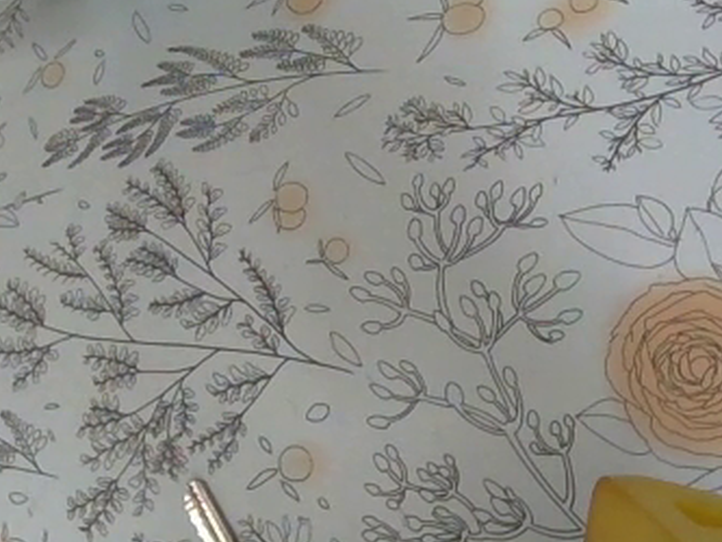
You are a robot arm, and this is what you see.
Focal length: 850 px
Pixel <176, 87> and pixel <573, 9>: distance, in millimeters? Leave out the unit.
115

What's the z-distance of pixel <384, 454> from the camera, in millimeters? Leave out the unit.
209

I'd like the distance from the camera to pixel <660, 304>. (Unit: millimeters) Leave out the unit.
196

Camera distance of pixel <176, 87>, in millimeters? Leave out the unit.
248

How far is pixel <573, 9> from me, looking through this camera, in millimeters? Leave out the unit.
214

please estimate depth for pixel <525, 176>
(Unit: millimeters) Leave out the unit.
211

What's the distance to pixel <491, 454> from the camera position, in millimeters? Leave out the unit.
202

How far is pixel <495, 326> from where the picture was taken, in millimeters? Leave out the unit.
207

